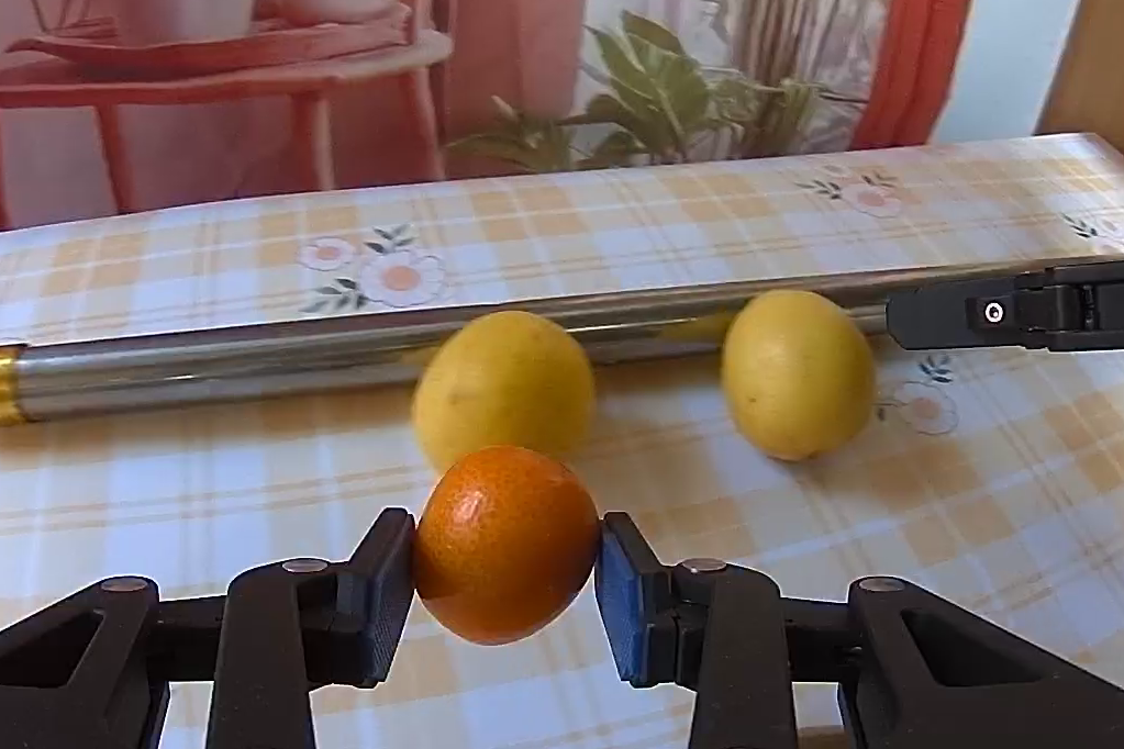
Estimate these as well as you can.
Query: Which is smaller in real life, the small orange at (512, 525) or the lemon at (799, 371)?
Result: the small orange
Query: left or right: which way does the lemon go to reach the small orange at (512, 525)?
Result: left
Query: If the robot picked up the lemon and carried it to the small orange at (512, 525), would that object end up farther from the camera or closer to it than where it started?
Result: closer
